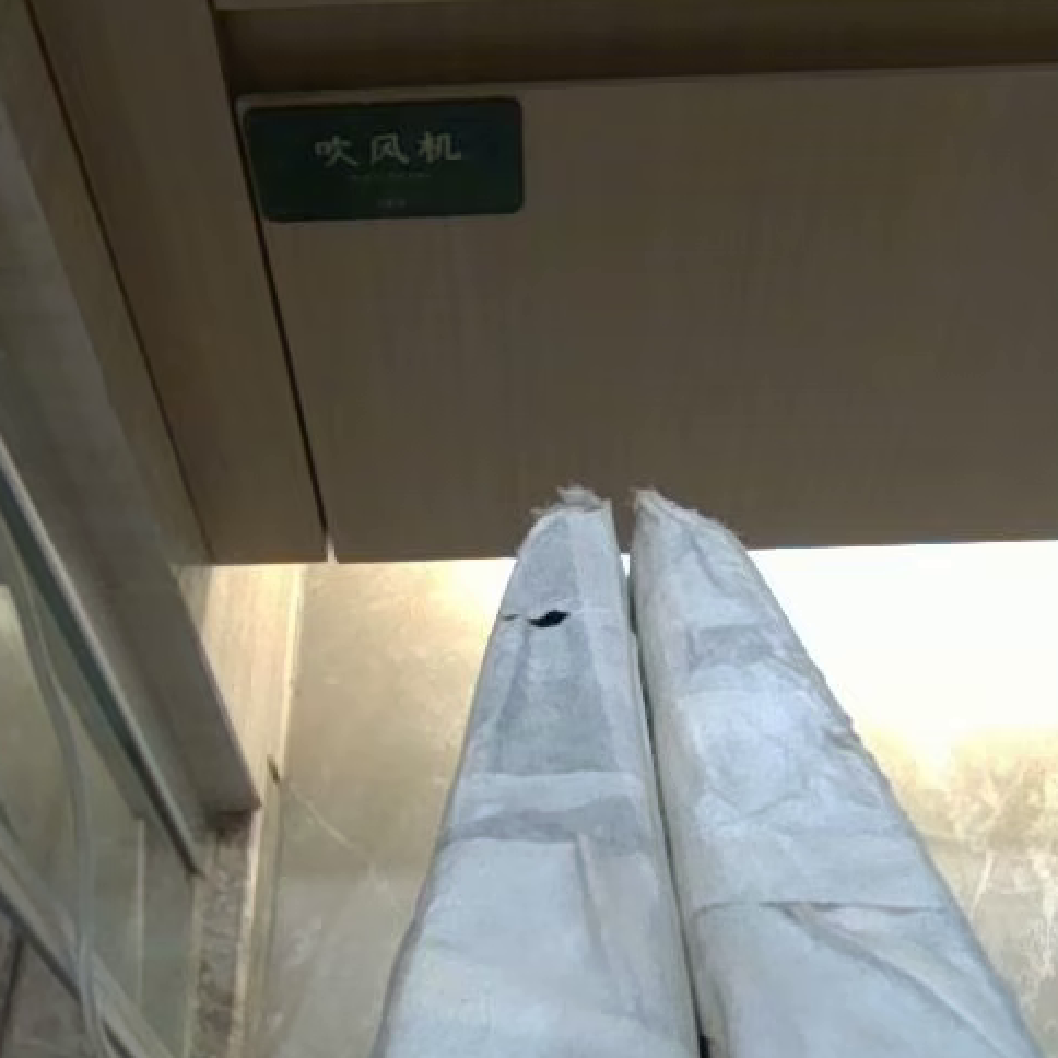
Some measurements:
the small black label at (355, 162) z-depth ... 0.51 metres
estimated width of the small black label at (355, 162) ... 0.04 metres
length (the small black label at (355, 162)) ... 0.10 metres
